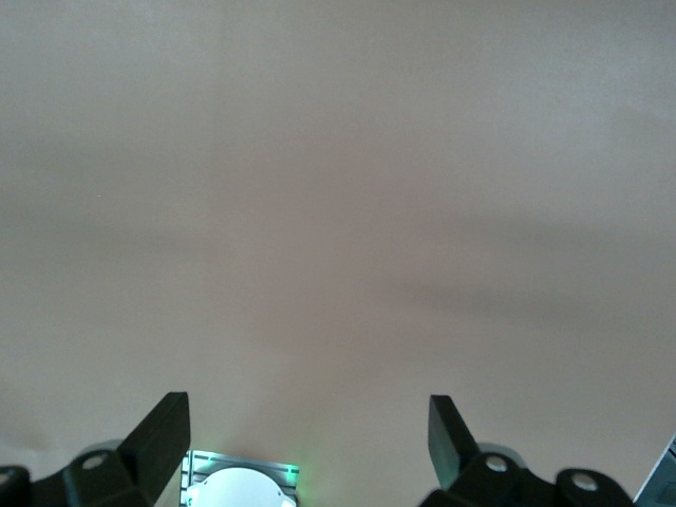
Work out how much farther the surface at (547, 457) lies from the camera than the surface at (555, 88) does. Give it in inches. Tell me briefly.
Roughly 7.7 inches.
Which is further into the scene, the surface at (47, 166) or the surface at (449, 406)? Tell me briefly.
That's the surface at (47, 166).
Say the depth of the surface at (130, 158). Give it in inches. Tell me briefly.
Maybe 20.0 inches.
Say how far the surface at (430, 32) is from the surface at (491, 184). Give it in inches. Tell me briefly.
Around 7.6 inches.
what is distance of the surface at (430, 32) to the camera
Give it in inches. Tell me briefly.
That's 17.8 inches.
Camera distance of the surface at (491, 184)? Give it in inches. Tell me briefly.
The surface at (491, 184) sits about 20.1 inches away.
Compute the norm of the vector from the surface at (47, 166) to the surface at (555, 88). Give it in inches. Tell me briefly.
24.7 inches
